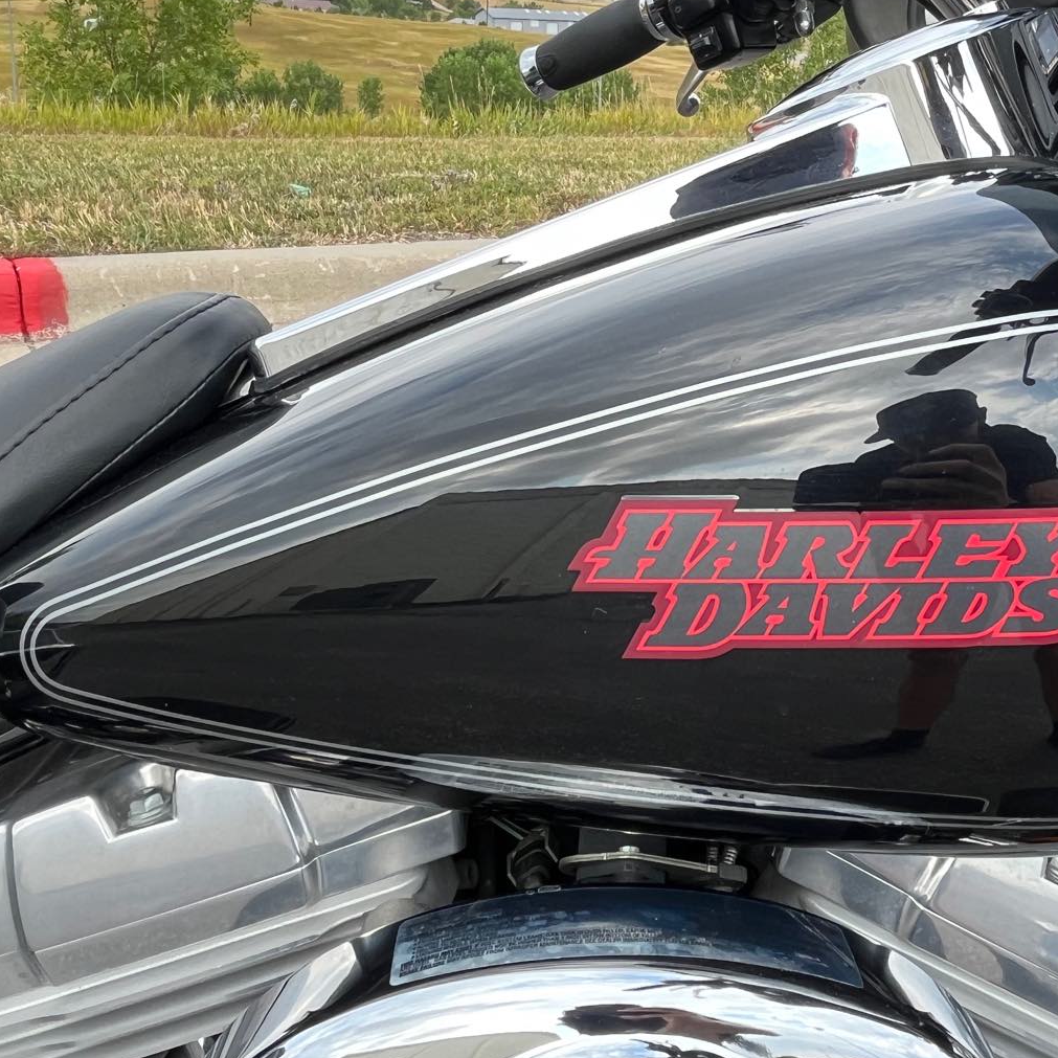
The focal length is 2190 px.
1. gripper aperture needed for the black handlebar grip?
Best guess: 3.6 cm.
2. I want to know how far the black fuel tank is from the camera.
The black fuel tank sits about 84.2 cm away.
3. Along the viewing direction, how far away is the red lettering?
Estimated at 83.8 cm.
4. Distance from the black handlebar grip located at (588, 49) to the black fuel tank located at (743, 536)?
Around 55.2 cm.
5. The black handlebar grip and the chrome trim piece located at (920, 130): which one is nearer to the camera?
The closer one is the chrome trim piece.
